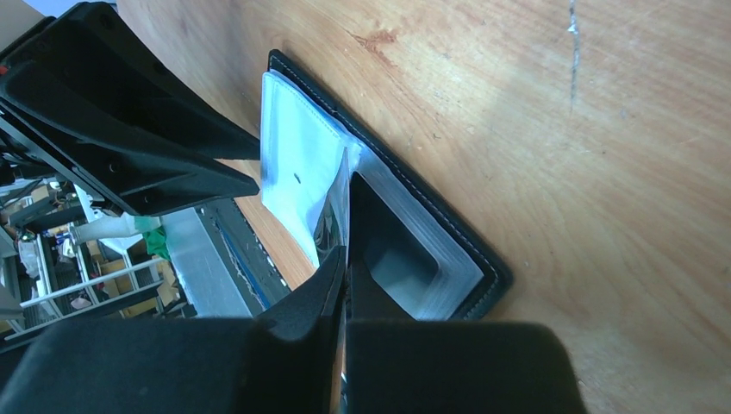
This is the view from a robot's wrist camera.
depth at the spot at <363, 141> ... 6.1 inches
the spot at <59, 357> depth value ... 1.2 inches
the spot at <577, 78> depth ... 3.4 inches
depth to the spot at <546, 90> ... 3.7 inches
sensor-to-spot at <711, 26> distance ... 2.7 inches
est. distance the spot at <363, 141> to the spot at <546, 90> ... 3.0 inches
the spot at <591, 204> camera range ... 3.6 inches
